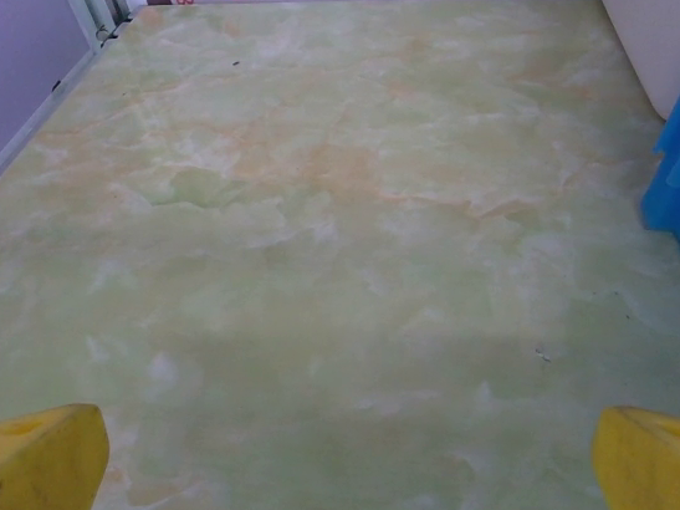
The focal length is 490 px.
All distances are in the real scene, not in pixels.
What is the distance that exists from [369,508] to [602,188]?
0.566 feet

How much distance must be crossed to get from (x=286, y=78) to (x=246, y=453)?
8.89 inches

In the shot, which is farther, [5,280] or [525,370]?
[5,280]

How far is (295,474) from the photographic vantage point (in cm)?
15.4

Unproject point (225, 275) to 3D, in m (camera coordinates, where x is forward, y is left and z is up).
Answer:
(0.207, 0.048, -0.009)

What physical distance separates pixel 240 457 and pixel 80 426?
0.08m

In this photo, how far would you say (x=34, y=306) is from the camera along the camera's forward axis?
0.668 feet

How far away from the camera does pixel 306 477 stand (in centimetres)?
15.3

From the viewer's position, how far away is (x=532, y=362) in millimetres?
172

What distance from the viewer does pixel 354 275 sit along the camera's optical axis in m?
0.20

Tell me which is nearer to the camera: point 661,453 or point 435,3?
point 661,453

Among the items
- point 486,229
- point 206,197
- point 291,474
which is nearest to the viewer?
point 291,474

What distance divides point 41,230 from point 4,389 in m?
0.08

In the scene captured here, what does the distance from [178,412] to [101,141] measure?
0.583ft

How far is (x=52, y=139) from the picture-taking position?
0.916 ft

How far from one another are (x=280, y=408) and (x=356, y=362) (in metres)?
0.03

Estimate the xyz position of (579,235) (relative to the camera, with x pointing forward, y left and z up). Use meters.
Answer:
(0.206, -0.102, 0.008)

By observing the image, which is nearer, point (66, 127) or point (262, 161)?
point (262, 161)

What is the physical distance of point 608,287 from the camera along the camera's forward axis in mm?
188

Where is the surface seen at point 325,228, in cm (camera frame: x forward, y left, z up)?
(22.0, 0.7, 1.2)

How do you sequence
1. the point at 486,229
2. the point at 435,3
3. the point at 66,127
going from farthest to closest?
1. the point at 435,3
2. the point at 66,127
3. the point at 486,229

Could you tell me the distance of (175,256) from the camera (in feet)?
0.71

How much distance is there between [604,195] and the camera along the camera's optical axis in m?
0.22
